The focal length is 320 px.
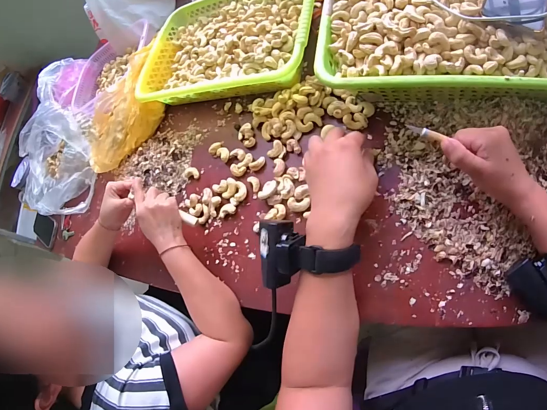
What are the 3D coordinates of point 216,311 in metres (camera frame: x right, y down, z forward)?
(-0.073, 0.134, 0.390)

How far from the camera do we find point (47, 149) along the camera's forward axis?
69.3 centimetres

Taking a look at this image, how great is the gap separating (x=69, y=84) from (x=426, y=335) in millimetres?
1027

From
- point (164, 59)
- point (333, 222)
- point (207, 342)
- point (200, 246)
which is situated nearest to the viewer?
point (333, 222)

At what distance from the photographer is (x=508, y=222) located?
0.288 m

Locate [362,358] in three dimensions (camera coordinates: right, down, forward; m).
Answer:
(0.140, 0.256, 0.476)

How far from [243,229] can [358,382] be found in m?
0.320

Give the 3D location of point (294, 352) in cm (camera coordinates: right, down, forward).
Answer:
(1.8, 15.5, 31.3)

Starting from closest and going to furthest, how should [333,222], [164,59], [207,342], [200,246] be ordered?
[333,222], [207,342], [200,246], [164,59]

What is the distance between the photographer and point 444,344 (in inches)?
15.69

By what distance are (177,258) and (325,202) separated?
0.211 metres

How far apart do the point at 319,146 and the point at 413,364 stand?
327 millimetres

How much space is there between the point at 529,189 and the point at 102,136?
0.739 metres

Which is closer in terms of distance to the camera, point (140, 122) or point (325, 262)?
point (325, 262)

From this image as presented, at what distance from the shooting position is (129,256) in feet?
1.765

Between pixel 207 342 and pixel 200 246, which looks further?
pixel 200 246

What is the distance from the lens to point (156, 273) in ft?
1.607

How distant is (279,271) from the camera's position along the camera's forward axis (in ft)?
1.052

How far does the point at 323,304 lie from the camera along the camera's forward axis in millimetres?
306

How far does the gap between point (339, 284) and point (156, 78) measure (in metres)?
0.502

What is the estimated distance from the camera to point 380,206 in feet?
1.226

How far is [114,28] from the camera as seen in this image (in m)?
0.694

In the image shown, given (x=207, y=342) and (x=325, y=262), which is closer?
(x=325, y=262)
